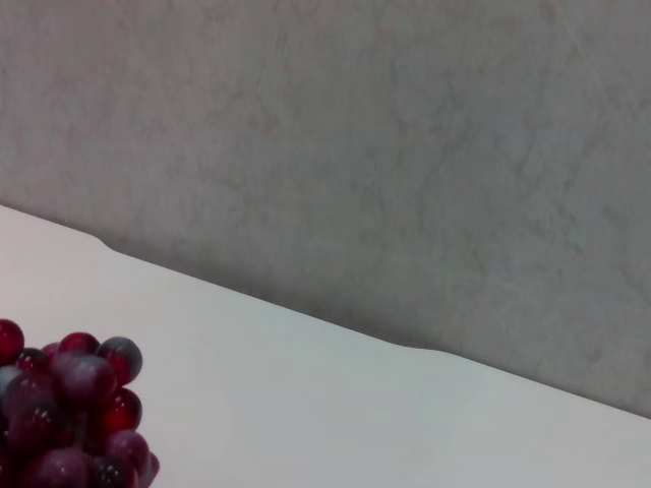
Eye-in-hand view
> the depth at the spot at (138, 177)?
26.3 in.
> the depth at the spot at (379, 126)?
22.0 in.
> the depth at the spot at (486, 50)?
20.3 in.
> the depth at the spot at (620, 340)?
20.7 in.
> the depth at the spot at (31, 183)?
28.5 in.
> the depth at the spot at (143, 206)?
26.5 in.
